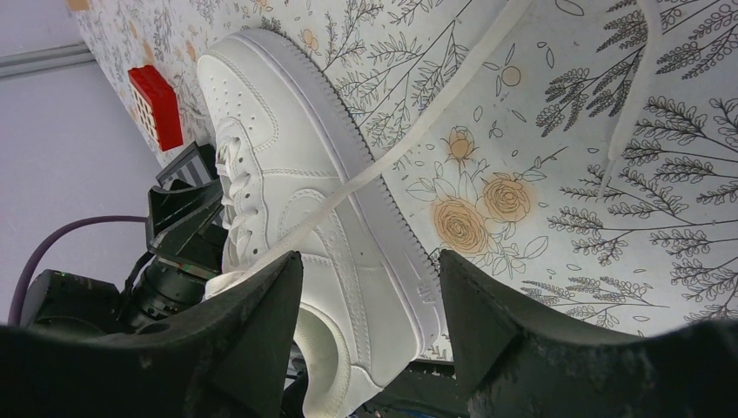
TCP lateral offset to the shoe located at 293,151 ... left: 5 cm
the shoe located at 293,151 depth along approach from the jaw tips ... 11 cm
